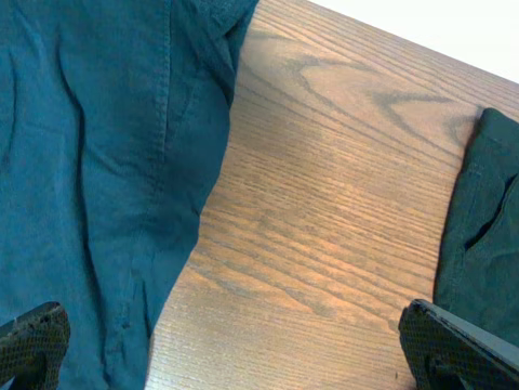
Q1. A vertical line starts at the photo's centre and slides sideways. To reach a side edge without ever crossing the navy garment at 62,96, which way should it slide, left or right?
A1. right

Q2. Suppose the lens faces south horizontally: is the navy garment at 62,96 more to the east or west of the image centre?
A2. east

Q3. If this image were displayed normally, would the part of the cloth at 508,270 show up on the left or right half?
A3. right

